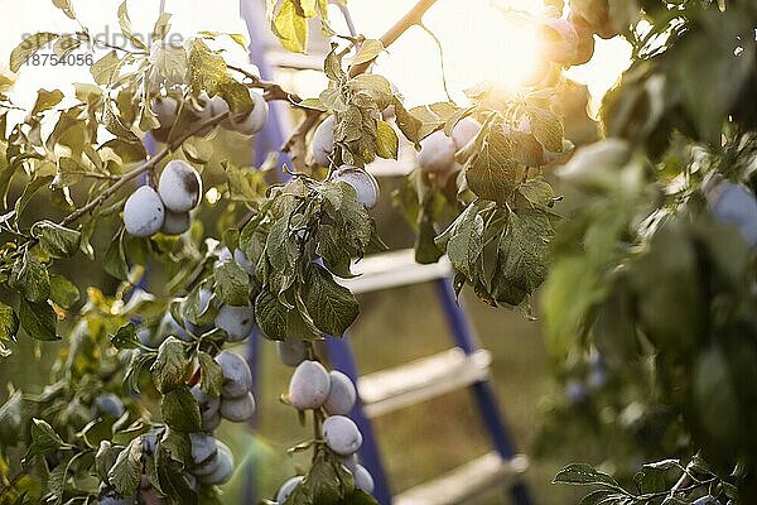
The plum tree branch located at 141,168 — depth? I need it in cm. ~143.7 cm
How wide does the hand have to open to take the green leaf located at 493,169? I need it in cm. ~4.0 cm
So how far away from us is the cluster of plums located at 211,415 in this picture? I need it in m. ~1.402 m
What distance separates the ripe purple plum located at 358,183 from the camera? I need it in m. ~1.272 m
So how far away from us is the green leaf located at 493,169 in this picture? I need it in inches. ~48.8 in
